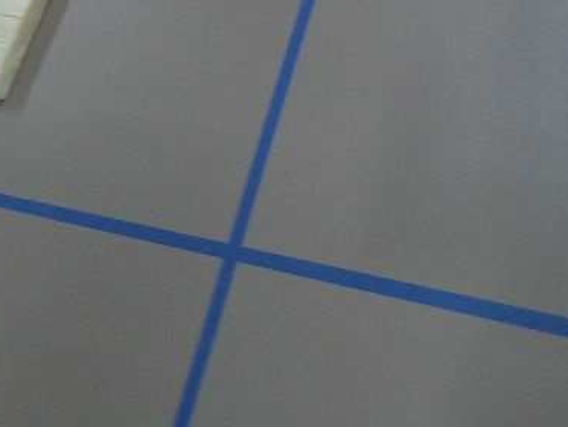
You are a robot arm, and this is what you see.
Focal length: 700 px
Operator: Please tell me the depth of point 241,388 as seen from the camera. Measure in m.
Robot: about 0.423 m
Operator: What's the distance between point 250,192 and point 530,337? Measure in m.
Robot: about 0.191 m
Operator: Where along the depth axis is point 224,258, counting from the camera? Measure in m.
Robot: about 0.451 m
Operator: When you look at this photo, can you tell me which of the two, point 418,420 or point 206,200, is positioned farther away from the camera that took it?
Robot: point 206,200
Operator: Where along the depth axis is point 180,375, counting from the camera? Measure in m.
Robot: about 0.439 m
Operator: Guess how far point 530,337 is from the lens. Measure in m.
Robot: about 0.373 m
Operator: Given 0.23 m, is point 250,192 nearer the camera than that? (Y/N)
Robot: N
Operator: For the log: distance between point 418,420 and point 180,375? Measure in m.
Robot: about 0.146 m
